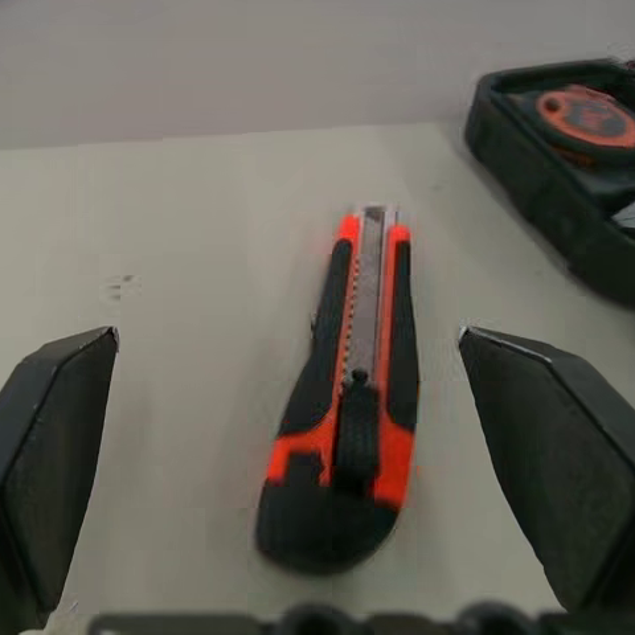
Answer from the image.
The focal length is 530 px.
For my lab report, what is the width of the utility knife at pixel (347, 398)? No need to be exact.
Approx. 4 cm.
